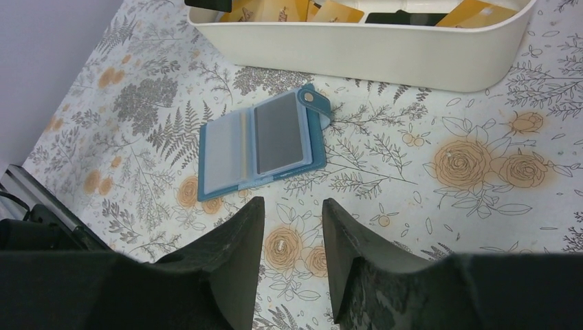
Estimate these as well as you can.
the surface at (x=115, y=216) distance from viewpoint (mm) = 408
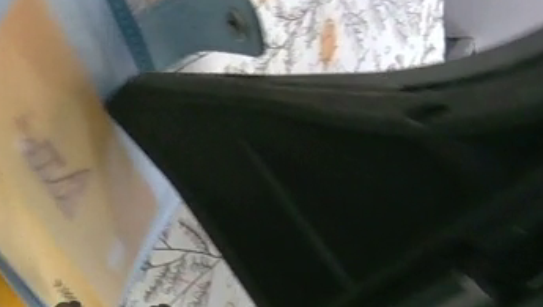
the surface at (x=447, y=287) distance from viewpoint (mm) = 154
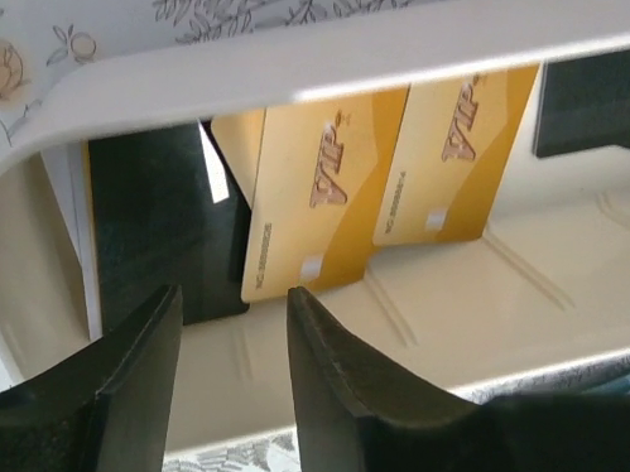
the surface at (x=495, y=343) distance from viewpoint (mm) = 182
